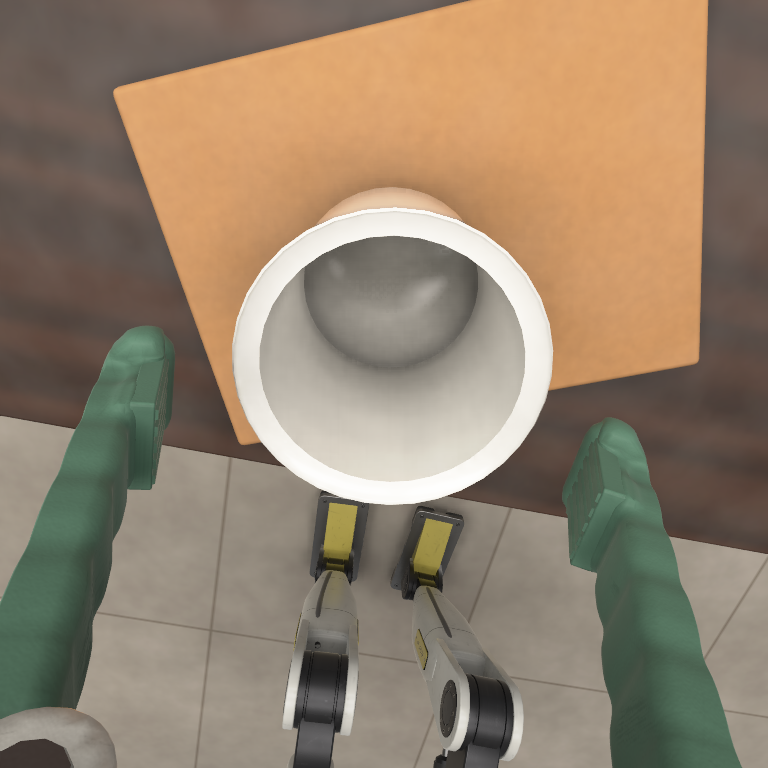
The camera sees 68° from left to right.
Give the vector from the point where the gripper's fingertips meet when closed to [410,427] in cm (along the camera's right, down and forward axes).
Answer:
(1.1, 0.5, 2.6)

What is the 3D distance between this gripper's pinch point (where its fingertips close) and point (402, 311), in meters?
0.080

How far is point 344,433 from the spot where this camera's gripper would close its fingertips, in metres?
0.021

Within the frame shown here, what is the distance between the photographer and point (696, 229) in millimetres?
231

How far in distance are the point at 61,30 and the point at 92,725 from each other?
0.806ft

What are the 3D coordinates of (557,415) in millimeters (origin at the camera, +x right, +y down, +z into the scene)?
(86, 16, 281)

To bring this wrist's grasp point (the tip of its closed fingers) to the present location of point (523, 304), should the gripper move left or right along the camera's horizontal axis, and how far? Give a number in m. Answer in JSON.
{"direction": "right", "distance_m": 0.038}

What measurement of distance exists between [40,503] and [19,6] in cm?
123.3

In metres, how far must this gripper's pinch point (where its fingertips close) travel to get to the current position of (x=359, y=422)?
0.028

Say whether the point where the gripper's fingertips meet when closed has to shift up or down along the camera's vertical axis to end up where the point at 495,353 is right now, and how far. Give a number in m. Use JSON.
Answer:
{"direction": "up", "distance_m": 0.021}

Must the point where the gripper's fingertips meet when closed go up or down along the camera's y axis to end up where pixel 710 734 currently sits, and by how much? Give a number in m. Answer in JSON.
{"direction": "down", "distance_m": 0.042}

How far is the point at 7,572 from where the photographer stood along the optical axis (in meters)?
1.292

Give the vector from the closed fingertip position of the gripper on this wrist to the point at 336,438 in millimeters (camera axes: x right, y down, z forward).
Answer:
(-14, 7, 10)

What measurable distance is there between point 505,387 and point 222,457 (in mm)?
1063

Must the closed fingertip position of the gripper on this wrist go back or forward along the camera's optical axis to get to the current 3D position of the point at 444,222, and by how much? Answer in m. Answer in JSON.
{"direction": "back", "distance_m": 0.038}

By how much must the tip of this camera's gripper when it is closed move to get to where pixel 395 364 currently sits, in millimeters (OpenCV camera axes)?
(7, -19, 77)

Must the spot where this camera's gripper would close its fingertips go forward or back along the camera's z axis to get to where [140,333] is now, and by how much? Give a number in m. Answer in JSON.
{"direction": "back", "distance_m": 0.022}

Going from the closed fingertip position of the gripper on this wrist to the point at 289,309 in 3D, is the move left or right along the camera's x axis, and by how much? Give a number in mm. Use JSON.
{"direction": "left", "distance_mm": 33}

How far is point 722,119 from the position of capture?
0.738ft

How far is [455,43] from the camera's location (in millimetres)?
205
